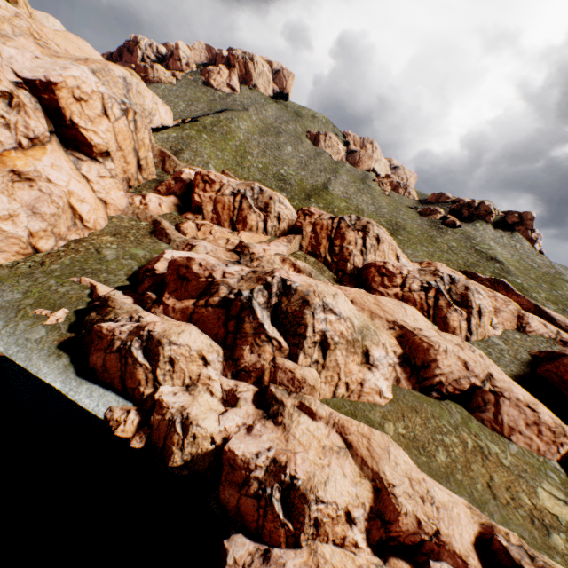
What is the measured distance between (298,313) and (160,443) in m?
11.9

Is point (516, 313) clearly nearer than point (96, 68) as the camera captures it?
No

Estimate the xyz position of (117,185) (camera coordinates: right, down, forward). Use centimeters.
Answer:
(-2278, -1355, 3888)

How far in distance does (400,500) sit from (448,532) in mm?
2556

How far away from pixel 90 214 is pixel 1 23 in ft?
81.4

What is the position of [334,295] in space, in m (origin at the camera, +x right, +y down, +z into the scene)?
(4.26, 0.94, 24.14)

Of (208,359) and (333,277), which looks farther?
(333,277)

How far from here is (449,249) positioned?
62062 millimetres

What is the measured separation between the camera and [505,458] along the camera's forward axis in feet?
70.5

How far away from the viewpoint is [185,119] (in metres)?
75.9

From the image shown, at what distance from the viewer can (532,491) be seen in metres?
19.7

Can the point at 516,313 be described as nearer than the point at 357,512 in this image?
No

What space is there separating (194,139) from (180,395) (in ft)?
202

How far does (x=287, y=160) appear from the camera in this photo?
262 ft

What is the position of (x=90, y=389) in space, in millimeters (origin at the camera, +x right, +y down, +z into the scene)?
(-12237, 6637, 17922)

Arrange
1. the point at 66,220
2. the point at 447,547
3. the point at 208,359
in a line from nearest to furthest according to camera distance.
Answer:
the point at 447,547 < the point at 208,359 < the point at 66,220

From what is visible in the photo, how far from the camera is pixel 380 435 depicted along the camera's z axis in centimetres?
1775

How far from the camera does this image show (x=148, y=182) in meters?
48.5

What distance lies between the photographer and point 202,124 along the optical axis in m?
70.2

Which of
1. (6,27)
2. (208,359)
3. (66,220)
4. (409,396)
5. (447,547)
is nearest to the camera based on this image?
(447,547)

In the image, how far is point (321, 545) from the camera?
1374 centimetres

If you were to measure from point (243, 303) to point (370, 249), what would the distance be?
2805 centimetres

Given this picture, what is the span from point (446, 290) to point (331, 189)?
146 feet
